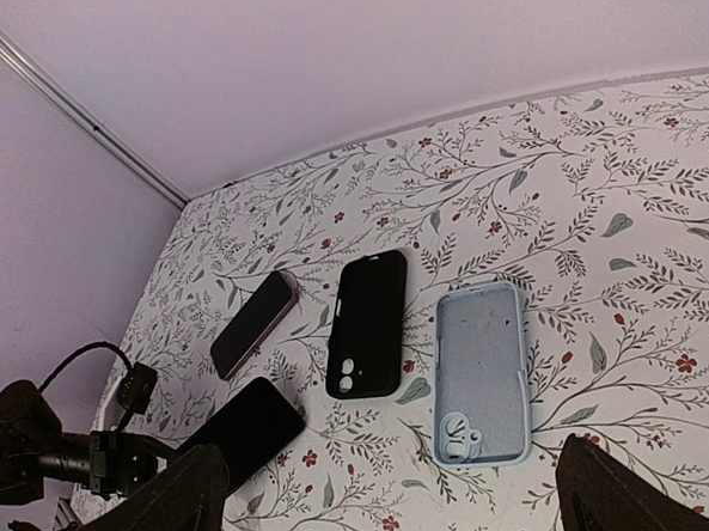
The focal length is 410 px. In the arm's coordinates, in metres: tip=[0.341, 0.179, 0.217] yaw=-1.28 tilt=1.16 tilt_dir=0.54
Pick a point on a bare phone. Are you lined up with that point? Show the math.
Bare phone: at (256, 425)
Where the gripper would land if it went straight down: (540, 495)
Error right in the image ≈ -0.251 m
Error up in the image ≈ 0.083 m
Image right, in the arm's axes = (cos(yaw), sin(yaw)) = (cos(-1.28), sin(-1.28)) = (0.287, -0.958)
Image up, in the arm's axes = (-sin(yaw), cos(yaw)) = (0.958, 0.287)
Move = error right · image right + error up · image up = -0.251 · (0.287, -0.958) + 0.083 · (0.958, 0.287) = (0.007, 0.264) m
Target = tip + move = (0.341, 0.179) + (0.007, 0.264) = (0.348, 0.443) m
Distance to move = √(0.007² + 0.264²) = 0.264 m
Lined up (within 0.02 m)? 0.264 ≥ 0.02, so no
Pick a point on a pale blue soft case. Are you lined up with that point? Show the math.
Pale blue soft case: at (482, 426)
Where the gripper would land if it went straight down: (540, 495)
Error right in the image ≈ -0.037 m
Error up in the image ≈ 0.060 m
Image right, in the arm's axes = (cos(yaw), sin(yaw)) = (cos(-1.28), sin(-1.28)) = (0.287, -0.958)
Image up, in the arm's axes = (-sin(yaw), cos(yaw)) = (0.958, 0.287)
Move = error right · image right + error up · image up = -0.037 · (0.287, -0.958) + 0.060 · (0.958, 0.287) = (0.047, 0.053) m
Target = tip + move = (0.341, 0.179) + (0.047, 0.053) = (0.388, 0.232) m
Distance to move = √(0.047² + 0.053²) = 0.071 m
Lined up (within 0.02 m)? 0.071 ≥ 0.02, so no
